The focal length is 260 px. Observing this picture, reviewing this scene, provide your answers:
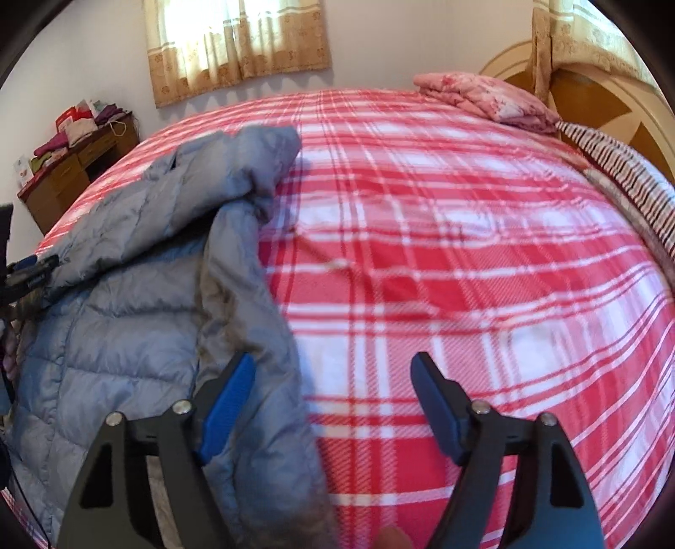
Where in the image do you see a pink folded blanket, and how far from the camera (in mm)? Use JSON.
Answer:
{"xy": [486, 100], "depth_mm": 562}

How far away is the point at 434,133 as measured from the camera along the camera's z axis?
429 millimetres

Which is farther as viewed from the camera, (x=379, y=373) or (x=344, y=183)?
(x=344, y=183)

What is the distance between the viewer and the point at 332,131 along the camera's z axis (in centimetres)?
43.7

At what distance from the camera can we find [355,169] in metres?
0.311

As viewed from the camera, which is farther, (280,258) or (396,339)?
(280,258)

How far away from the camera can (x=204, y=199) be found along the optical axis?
176mm

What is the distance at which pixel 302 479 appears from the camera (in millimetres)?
92

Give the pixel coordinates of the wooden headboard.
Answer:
[591,93]

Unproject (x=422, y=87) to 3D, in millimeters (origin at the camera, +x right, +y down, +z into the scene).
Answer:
(409, -879, 828)

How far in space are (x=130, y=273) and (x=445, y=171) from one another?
1.295ft

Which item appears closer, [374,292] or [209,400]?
[209,400]

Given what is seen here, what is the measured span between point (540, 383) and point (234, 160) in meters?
0.287

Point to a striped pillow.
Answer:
(624, 169)

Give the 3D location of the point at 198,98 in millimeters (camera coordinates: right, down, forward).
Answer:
(-1042, -1515, 1453)

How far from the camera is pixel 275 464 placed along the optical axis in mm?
95

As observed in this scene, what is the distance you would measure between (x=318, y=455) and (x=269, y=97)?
1288 millimetres

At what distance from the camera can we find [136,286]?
0.171 m

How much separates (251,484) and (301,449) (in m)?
0.030

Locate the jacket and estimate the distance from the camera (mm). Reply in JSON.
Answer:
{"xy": [139, 304], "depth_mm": 163}

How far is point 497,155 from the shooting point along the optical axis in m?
0.370
